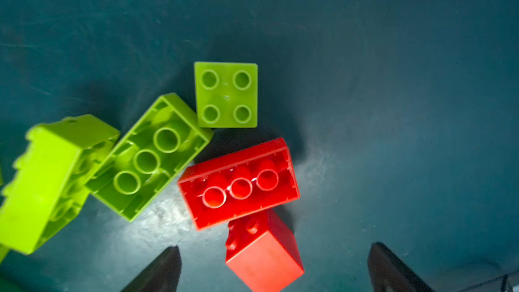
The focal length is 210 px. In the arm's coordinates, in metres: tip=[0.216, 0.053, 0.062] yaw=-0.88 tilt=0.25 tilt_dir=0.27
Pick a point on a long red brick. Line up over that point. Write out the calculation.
Long red brick: at (238, 183)
Where the gripper would land: (269, 229)
Gap right in the picture ~ -0.018 m
Gap up in the picture ~ 0.024 m
Picture right, in the arm's axes = (cos(yaw), sin(yaw)) = (cos(-0.88), sin(-0.88)) = (0.637, -0.771)
Picture up, in the arm's axes = (-sin(yaw), cos(yaw)) = (0.771, 0.637)
Move = gap right * picture right + gap up * picture up = -0.018 * (0.637, -0.771) + 0.024 * (0.771, 0.637) = (0.007, 0.029) m
New position = tip + move = (0.216, 0.053) + (0.007, 0.029) = (0.223, 0.082) m
Distance to move = sqrt(0.007**2 + 0.029**2) = 0.030 m
Lined up before the move (within 0.02 m)? 0.030 >= 0.02, so no
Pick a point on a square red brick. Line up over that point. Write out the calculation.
Square red brick: at (265, 262)
Where the gripper would land: (269, 229)
Gap right in the picture ~ -0.002 m
Gap up in the picture ~ -0.020 m
Picture right, in the arm's axes = (cos(yaw), sin(yaw)) = (cos(-0.88), sin(-0.88)) = (0.637, -0.771)
Picture up, in the arm's axes = (-sin(yaw), cos(yaw)) = (0.771, 0.637)
Move = gap right * picture right + gap up * picture up = -0.002 * (0.637, -0.771) + (-0.020) * (0.771, 0.637) = (-0.017, -0.011) m
New position = tip + move = (0.216, 0.053) + (-0.017, -0.011) = (0.199, 0.042) m
Distance to move = sqrt((-0.017)**2 + (-0.011)**2) = 0.02025 m
Lined up before the move (within 0.02 m)? 0.02025 >= 0.02, so no
